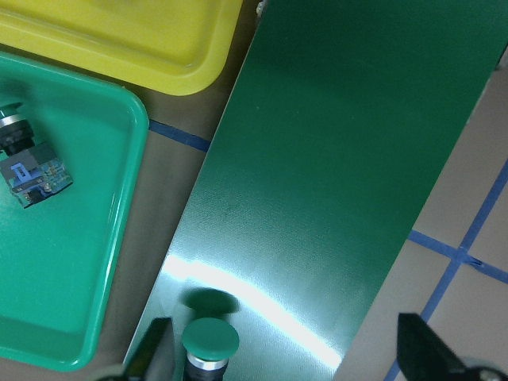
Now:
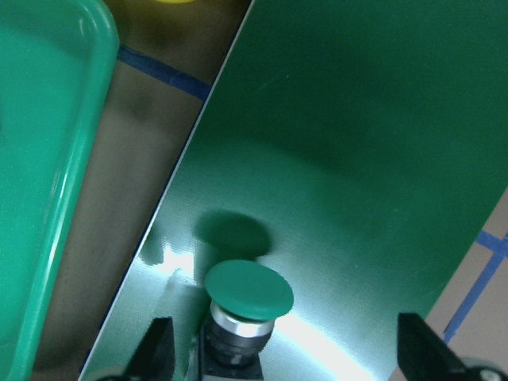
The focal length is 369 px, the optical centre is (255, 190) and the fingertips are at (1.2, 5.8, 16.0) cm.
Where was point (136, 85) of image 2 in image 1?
[162, 146]
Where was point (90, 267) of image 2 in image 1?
[134, 276]
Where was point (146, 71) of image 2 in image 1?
[169, 136]
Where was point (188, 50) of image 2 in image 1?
[197, 120]
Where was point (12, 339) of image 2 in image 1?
[83, 327]
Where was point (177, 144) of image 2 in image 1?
[191, 184]
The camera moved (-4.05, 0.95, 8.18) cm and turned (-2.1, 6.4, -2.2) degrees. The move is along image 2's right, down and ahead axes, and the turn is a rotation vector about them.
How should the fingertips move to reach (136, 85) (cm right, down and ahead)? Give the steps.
In image 1: (162, 146)
Lens distortion: small
Without the rotation = (162, 146) rotated by (2.1, -6.4, 2.2) degrees = (118, 126)
Disparity in y = 126 − 85 = 41 px
Pixels from centre = 126 − 190 = -64 px
Depth = (focal length × move down − pixels from centre × move ahead) / disparity = (369 × 0.95 − (-64) × 8.18) / 41 = (350.55 − (-523.52)) / 41 = 874.07 / 41 = 21.3 cm
Right of the camera = (x − centre x) × depth / focal length = (136 − 255) × 21.3 / 369 = -6.9 cm
Down from the camera = (y − centre y) × depth / focal length = (85 − 190) × 21.3 / 369 = -6.1 cm
Offset = (right, down, depth) − fingertips = (-6.9, -6.1, 21.3) − (1.2, 5.8, 16.0) = (-8.1, -11.9, 5.3) cm
Between the fingers? no
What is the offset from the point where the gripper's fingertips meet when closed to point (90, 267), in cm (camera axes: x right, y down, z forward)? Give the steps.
In image 1: (134, 276)
Lens distortion: small
Without the rotation = (134, 276) rotated by (2.1, -6.4, 2.2) degrees = (84, 260)
Disparity in y = 260 − 267 = -7 px, too small to triangulate
Depth ≈ 24.0 cm
Right of the camera = (x − centre x) × depth / focal length = (90 − 255) × 24.0 / 369 = -10.7 cm
Down from the camera = (y − centre y) × depth / focal length = (267 − 190) × 24.0 / 369 = 5.0 cm
Offset = (right, down, depth) − fingertips = (-10.7, 5.0, 24.0) − (1.2, 5.8, 16.0) = (-11.9, -0.8, 8.0) cm
Between the fingers? no
